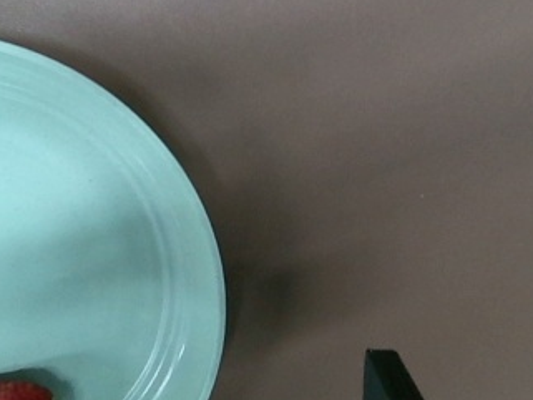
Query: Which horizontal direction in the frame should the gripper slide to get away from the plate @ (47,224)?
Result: Right
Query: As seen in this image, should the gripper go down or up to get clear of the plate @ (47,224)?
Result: Down
